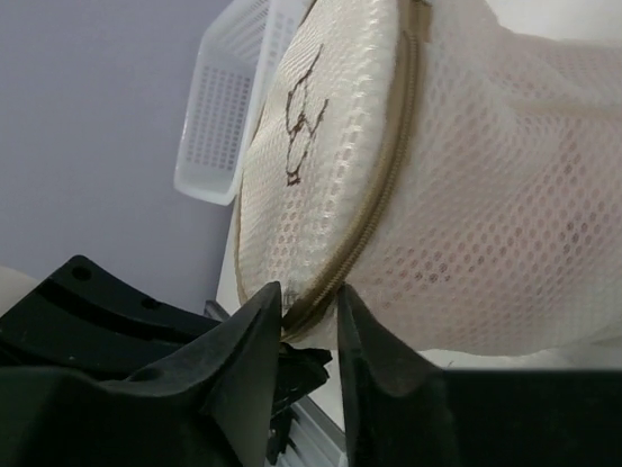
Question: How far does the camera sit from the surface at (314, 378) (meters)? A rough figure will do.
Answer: roughly 0.17 m

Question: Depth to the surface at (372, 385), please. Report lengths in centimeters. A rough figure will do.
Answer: roughly 7 cm

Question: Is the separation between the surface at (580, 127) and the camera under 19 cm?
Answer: yep

